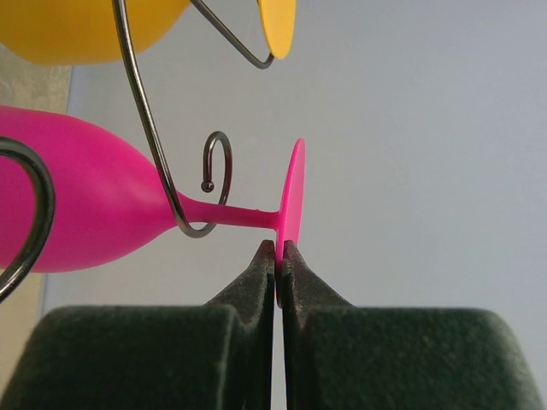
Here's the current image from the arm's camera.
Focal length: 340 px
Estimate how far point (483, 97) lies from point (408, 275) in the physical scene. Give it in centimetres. 21.9 centimeters.
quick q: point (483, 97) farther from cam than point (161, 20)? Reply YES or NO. YES.
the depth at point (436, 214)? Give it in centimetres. 38.6 centimeters.
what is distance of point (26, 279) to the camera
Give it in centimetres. 42.8 centimeters.
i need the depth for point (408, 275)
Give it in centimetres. 39.2 centimeters.
